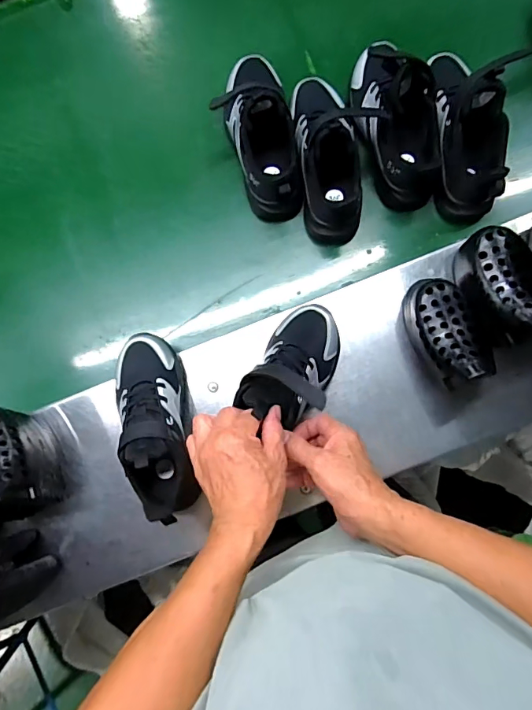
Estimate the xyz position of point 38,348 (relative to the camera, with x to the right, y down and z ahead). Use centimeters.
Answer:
(-31.3, -0.9, 62.2)

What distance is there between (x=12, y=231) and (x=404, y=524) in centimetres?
59.7

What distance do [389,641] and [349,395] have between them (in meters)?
0.31

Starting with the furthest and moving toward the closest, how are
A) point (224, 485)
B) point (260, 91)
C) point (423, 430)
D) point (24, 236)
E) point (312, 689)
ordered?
1. point (24, 236)
2. point (423, 430)
3. point (260, 91)
4. point (224, 485)
5. point (312, 689)

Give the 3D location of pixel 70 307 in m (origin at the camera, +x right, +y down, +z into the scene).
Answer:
(-0.268, -0.065, 0.620)

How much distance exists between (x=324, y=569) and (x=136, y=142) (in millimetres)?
574

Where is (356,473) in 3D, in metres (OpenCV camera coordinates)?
(0.083, 0.109, 0.416)

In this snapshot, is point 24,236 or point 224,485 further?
point 24,236

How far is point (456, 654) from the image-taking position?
25.4 centimetres

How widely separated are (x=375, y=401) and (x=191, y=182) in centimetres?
38.4

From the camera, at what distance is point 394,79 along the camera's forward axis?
0.49m

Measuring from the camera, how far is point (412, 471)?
98.0 cm

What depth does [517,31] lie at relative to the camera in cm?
59.5

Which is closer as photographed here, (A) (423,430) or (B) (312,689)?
(B) (312,689)

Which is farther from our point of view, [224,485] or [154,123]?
[154,123]

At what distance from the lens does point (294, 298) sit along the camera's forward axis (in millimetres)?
589

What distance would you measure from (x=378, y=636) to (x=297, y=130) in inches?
20.83

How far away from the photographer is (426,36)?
603mm

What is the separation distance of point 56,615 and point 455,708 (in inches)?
46.23

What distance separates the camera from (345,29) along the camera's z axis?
2.042 feet

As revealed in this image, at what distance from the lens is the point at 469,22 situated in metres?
0.60

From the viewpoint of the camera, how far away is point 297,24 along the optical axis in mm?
632

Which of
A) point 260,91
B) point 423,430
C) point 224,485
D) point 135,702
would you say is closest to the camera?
point 135,702
